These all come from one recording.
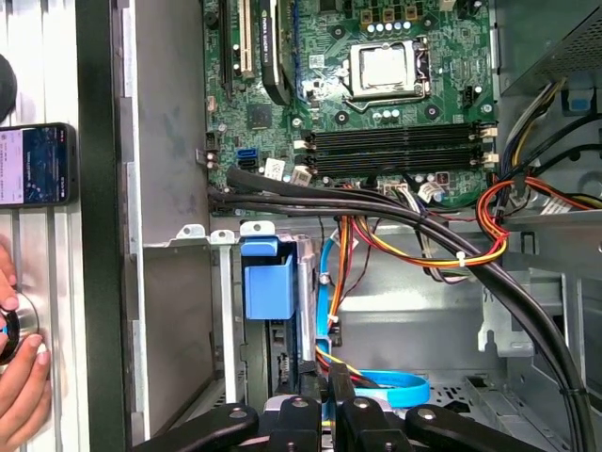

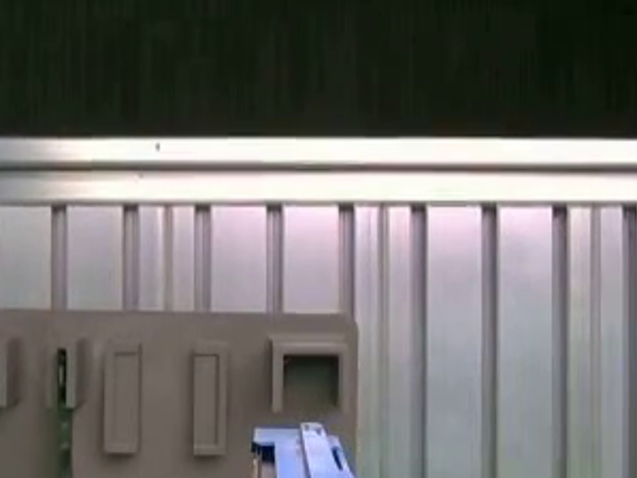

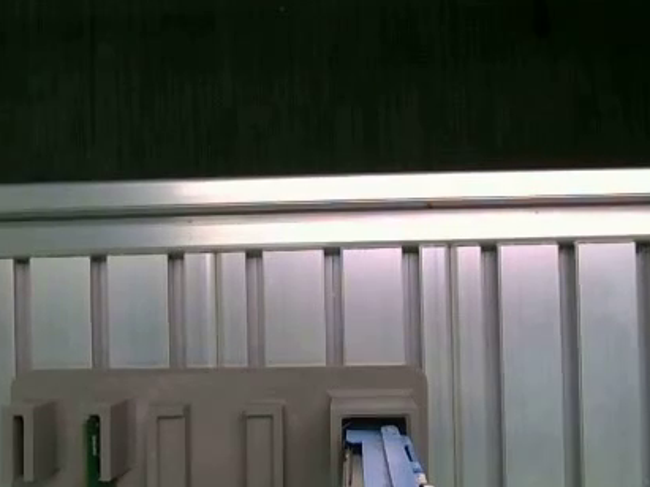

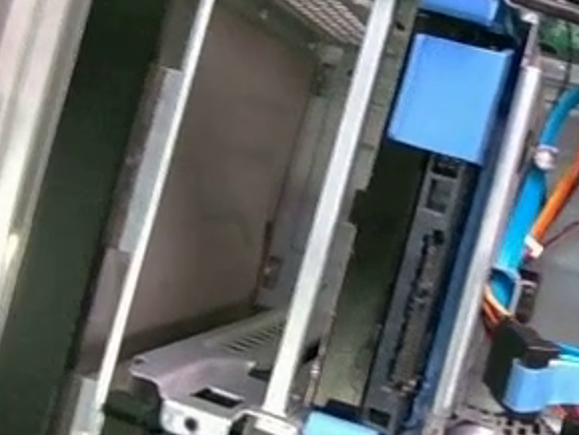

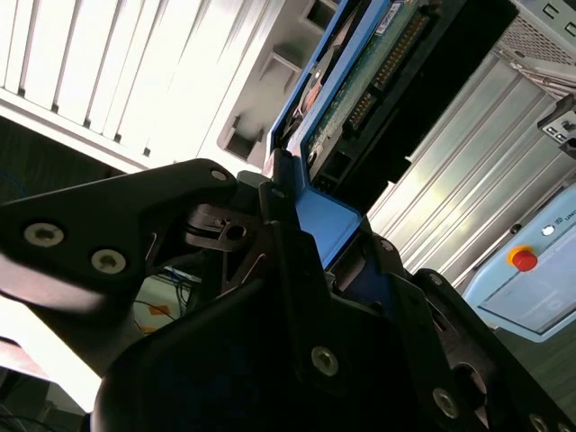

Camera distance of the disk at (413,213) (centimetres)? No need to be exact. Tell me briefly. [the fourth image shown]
The camera is 19 centimetres from the disk at (413,213).
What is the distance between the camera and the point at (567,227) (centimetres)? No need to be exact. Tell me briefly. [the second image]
Its depth is about 48 centimetres.
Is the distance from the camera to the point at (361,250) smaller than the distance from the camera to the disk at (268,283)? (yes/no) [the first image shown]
no
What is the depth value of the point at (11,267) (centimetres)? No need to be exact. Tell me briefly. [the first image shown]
It's roughly 37 centimetres from the lens.
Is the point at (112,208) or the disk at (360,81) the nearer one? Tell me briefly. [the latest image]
The point at (112,208), by the look of it.
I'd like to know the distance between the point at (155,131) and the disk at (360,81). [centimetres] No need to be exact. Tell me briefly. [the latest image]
Roughly 39 centimetres.
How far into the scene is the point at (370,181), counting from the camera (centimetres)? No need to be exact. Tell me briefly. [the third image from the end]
32 centimetres, roughly.
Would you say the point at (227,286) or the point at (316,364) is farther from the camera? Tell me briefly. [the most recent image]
The point at (227,286) is farther.
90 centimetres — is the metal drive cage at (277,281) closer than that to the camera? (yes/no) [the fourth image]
yes
